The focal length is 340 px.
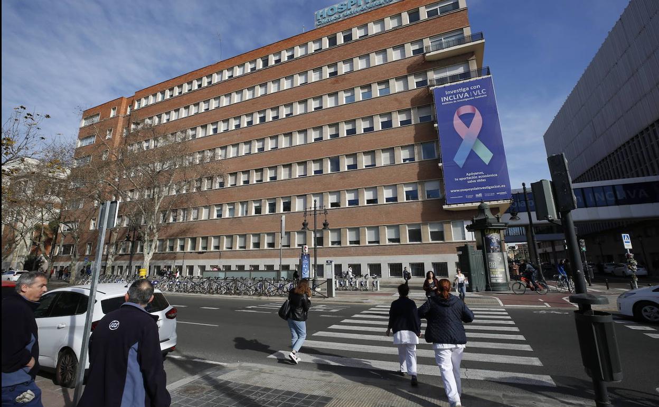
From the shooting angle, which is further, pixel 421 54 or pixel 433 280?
pixel 421 54

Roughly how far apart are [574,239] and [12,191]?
21453mm

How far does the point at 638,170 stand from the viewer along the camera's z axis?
4975cm

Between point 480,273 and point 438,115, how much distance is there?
14644 millimetres

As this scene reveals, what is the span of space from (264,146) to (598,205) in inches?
1622

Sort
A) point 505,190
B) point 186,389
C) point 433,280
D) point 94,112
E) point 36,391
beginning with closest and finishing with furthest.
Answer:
point 36,391, point 186,389, point 433,280, point 505,190, point 94,112

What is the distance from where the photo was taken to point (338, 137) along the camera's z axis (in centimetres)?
3459

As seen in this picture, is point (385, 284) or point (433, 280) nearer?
point (433, 280)

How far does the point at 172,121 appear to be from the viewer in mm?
46219

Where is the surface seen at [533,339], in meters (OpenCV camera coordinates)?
(5.45, 3.64, 9.09)

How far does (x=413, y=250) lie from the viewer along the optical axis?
29156 millimetres

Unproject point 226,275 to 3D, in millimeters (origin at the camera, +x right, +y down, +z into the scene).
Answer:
(-8314, 5835, 27484)

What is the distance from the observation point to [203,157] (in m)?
34.9

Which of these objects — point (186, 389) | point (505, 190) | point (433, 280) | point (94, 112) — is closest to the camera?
point (186, 389)

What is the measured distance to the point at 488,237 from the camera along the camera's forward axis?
68.4ft

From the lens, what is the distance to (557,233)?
70.1 m

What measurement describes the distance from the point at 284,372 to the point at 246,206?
105ft

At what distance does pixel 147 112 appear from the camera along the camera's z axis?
162 ft

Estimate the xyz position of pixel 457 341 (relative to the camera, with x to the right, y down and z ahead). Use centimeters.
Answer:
(211, 227, 561)

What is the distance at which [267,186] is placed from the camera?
36.8m

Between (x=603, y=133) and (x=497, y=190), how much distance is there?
50.3 m

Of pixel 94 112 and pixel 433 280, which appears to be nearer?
pixel 433 280

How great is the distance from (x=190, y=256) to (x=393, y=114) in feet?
88.7
